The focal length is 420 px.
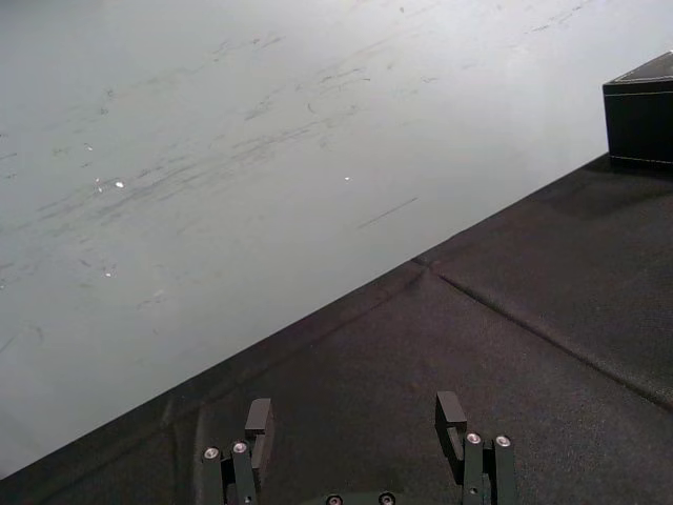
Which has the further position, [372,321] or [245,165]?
[245,165]

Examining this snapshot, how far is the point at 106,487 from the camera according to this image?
419 millimetres

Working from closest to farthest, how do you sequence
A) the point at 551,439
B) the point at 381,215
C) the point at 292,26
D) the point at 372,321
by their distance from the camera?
the point at 551,439 → the point at 372,321 → the point at 292,26 → the point at 381,215

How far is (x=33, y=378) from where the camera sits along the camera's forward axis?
0.631 m

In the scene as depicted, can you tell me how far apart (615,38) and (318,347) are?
0.726m

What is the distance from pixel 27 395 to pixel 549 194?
82.9 centimetres

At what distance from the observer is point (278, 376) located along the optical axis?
1.526 ft

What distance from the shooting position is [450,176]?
0.695 meters

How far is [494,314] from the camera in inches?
15.83

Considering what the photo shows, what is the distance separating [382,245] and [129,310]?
0.403m

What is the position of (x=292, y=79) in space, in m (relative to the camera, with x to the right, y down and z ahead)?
(-0.067, -0.246, 0.589)

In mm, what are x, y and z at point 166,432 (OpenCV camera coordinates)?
(-193, 201, 462)

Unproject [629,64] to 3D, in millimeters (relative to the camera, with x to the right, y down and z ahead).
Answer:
(513, -334, 733)

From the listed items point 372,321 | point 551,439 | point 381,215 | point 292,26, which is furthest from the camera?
point 381,215

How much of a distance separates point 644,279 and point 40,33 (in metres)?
0.730

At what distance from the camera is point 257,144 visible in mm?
600

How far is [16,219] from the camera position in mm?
564

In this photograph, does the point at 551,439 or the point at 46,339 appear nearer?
the point at 551,439

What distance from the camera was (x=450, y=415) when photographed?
0.162m

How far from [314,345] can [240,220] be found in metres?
0.238

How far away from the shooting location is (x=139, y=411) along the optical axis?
20.52 inches

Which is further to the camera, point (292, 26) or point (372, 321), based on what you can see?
point (292, 26)

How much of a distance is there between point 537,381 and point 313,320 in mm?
294
